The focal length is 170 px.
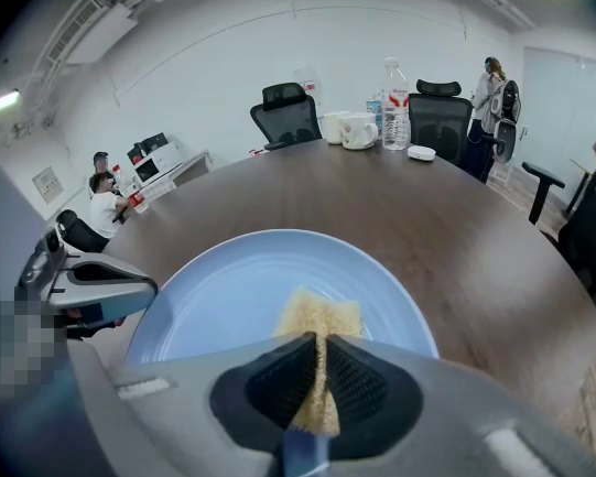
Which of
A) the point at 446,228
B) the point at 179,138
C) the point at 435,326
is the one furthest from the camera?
the point at 179,138

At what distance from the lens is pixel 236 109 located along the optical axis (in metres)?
1.938

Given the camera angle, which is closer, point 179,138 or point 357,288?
point 357,288

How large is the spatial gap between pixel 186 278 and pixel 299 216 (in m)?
0.165

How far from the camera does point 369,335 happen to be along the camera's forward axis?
0.102 meters

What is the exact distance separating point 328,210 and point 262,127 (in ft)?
4.303

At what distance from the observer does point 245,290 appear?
0.536 feet

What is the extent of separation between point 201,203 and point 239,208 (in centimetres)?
16.8

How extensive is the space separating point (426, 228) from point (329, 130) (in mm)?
464

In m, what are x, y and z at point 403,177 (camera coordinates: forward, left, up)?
(0.265, -0.191, 0.115)

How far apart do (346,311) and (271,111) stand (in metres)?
1.515

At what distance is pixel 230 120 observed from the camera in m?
2.012

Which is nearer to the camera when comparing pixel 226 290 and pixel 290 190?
pixel 226 290

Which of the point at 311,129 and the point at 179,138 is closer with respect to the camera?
the point at 311,129

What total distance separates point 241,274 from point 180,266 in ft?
0.452

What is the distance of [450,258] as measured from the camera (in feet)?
0.427

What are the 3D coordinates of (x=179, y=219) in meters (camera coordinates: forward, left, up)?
(0.375, 0.293, 0.049)

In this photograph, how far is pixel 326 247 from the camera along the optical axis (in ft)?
0.478

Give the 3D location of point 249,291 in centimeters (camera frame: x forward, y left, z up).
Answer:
(16.2, 4.9, -5.2)

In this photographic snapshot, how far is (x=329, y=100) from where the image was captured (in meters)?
1.890

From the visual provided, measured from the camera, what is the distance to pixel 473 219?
0.155 metres

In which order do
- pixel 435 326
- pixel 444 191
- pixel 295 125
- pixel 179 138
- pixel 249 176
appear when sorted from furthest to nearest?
pixel 179 138
pixel 295 125
pixel 249 176
pixel 444 191
pixel 435 326

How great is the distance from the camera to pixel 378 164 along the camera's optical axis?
32.4 cm
